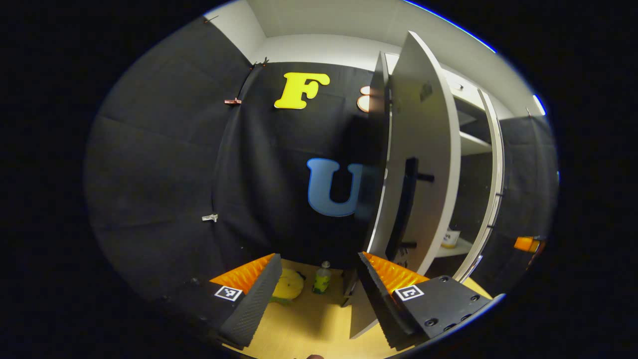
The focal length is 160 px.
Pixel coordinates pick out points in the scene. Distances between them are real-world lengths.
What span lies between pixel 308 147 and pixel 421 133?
0.623 meters

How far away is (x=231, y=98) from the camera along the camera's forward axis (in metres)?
0.685

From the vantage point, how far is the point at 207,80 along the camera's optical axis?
467mm

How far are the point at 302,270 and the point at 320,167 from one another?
0.615 metres

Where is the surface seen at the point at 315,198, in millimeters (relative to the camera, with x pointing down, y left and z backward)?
(98, 10, -789)

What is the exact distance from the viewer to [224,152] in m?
0.732

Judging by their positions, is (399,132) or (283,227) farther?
(283,227)

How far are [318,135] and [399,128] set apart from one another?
1.697 ft

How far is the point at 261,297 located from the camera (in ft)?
0.257

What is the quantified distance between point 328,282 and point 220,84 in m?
1.185

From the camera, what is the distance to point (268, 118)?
2.565 ft

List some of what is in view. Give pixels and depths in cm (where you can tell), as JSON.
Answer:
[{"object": "shelf", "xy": [461, 246]}, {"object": "small bottle", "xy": [323, 276], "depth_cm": 52.9}, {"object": "floor", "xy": [309, 324]}]

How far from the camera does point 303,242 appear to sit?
2.591ft

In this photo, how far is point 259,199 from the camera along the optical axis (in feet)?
2.595

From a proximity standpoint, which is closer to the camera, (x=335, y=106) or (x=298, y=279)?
(x=298, y=279)

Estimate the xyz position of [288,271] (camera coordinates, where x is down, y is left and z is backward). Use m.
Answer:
(0.390, 0.112, -0.509)

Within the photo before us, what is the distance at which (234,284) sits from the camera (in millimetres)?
76

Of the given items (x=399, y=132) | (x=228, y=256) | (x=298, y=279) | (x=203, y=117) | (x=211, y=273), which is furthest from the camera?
(x=228, y=256)
